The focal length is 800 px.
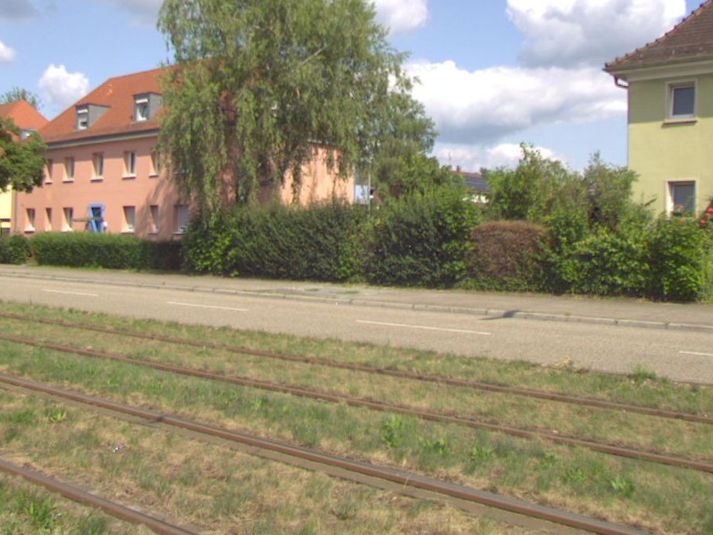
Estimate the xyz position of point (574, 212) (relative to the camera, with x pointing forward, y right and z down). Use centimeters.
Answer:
(2531, 688, -173)

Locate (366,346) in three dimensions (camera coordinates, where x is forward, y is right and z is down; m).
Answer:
(13.14, 0.14, 1.24)

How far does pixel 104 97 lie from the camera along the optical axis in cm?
5000

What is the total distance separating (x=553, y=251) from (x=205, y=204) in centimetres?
1405

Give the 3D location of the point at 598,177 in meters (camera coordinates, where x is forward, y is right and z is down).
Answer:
(24.15, 7.30, -2.65)

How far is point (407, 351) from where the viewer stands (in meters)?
12.4

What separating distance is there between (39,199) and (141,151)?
702 centimetres

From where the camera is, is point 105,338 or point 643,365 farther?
point 105,338

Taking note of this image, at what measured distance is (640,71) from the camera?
23.4m

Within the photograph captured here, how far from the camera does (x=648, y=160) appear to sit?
2377cm

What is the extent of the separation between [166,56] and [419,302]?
14462 mm

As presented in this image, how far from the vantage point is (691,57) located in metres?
22.7

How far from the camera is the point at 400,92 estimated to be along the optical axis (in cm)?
3303

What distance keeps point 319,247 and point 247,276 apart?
3.79 m

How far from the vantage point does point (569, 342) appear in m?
14.4

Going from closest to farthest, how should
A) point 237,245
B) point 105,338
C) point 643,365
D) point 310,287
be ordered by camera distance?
point 643,365, point 105,338, point 310,287, point 237,245

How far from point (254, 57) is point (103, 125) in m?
21.4

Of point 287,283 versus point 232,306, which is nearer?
point 232,306

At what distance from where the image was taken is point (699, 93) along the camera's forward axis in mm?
22840

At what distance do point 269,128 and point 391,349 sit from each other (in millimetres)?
16756

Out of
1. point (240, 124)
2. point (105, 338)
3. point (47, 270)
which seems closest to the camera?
point (105, 338)

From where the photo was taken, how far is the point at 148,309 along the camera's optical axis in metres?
21.6

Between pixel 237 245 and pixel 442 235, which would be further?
pixel 237 245
